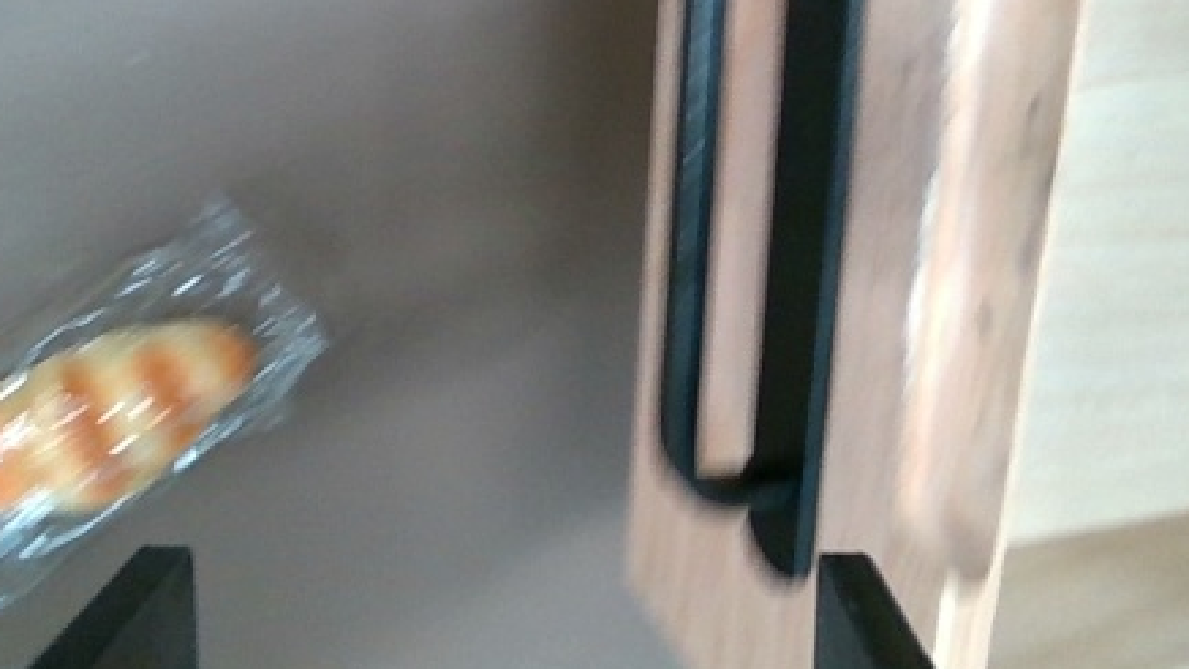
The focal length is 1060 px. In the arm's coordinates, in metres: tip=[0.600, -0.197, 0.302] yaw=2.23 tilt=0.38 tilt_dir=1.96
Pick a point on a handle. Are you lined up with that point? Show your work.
Handle: at (809, 140)
Going straight down, the gripper lands at: (283, 144)
Offset right in the image ≈ 0.089 m
Offset up in the image ≈ 0.040 m
Image right, in the arm's axes = (cos(yaw), sin(yaw)) = (cos(2.23), sin(2.23)) = (-0.612, 0.790)
Image up, in the arm's axes = (-sin(yaw), cos(yaw)) = (-0.790, -0.612)
Move = offset right × image right + offset up × image up = 0.089 × (-0.612, 0.790) + 0.040 × (-0.790, -0.612) = (-0.086, 0.046) m
New position = tip + move = (0.600, -0.197) + (-0.086, 0.046) = (0.514, -0.151) m
Distance to move = √((-0.086)² + 0.046²) = 0.098 m
Lined up (within 0.02 m)? 0.098 ≥ 0.02, so no
